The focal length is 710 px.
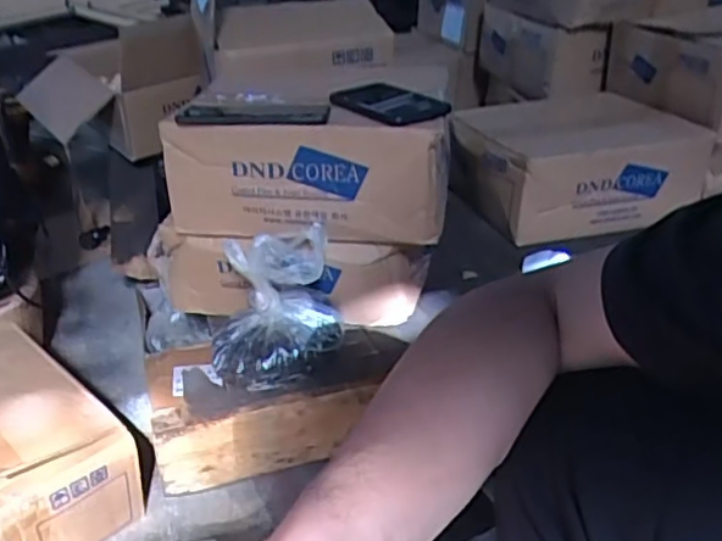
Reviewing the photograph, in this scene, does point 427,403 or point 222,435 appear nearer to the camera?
point 427,403

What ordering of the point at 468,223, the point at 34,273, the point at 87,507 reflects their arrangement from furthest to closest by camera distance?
the point at 34,273
the point at 468,223
the point at 87,507

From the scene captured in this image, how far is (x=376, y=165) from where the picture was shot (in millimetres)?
780

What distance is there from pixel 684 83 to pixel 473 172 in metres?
0.45

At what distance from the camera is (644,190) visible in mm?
1138

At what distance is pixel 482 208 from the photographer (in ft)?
3.61

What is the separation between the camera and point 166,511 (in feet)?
2.79

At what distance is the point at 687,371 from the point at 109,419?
2.204ft

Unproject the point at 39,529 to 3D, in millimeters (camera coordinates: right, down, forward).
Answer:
(-332, 268, 716)

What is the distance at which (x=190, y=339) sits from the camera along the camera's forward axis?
104.4 cm

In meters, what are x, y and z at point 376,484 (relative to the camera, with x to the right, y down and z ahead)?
(0.006, 0.084, 0.279)

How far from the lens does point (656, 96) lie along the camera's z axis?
1300 millimetres

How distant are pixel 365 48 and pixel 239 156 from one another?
18.41 inches

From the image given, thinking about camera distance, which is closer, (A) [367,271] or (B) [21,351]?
(A) [367,271]

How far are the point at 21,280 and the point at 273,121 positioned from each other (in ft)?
2.05

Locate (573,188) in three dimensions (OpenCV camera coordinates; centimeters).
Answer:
(31.6, -12.3, 107.5)

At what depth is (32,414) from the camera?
0.79 metres

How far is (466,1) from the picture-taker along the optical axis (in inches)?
73.79

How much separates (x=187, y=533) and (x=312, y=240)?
37.3 cm

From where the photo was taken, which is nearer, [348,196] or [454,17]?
[348,196]

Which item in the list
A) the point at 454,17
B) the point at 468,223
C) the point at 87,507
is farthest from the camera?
the point at 454,17

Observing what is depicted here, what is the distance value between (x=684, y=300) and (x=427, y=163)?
487 millimetres

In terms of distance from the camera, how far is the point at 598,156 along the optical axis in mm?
1090
